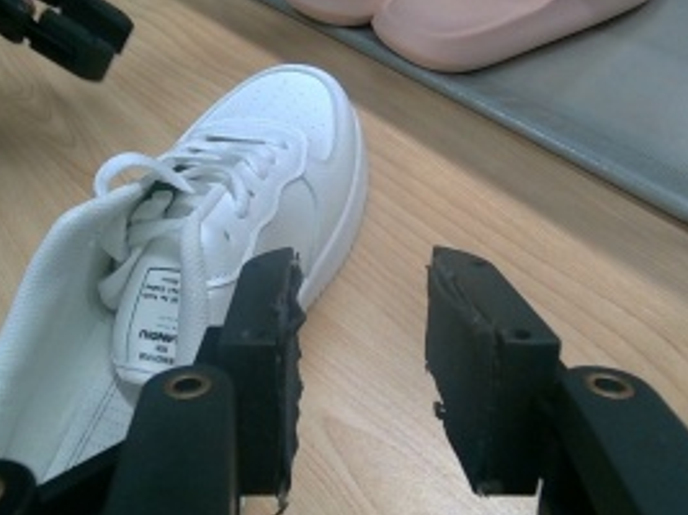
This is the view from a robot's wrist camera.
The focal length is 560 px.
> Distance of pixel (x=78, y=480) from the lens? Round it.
6 centimeters.
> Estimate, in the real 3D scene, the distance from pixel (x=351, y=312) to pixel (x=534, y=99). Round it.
19 centimeters.
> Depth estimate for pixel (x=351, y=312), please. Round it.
27 centimeters.
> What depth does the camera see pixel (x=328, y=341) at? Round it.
26 centimeters.
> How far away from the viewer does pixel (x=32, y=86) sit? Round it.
41 centimeters.
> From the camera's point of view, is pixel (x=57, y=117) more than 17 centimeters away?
Yes.
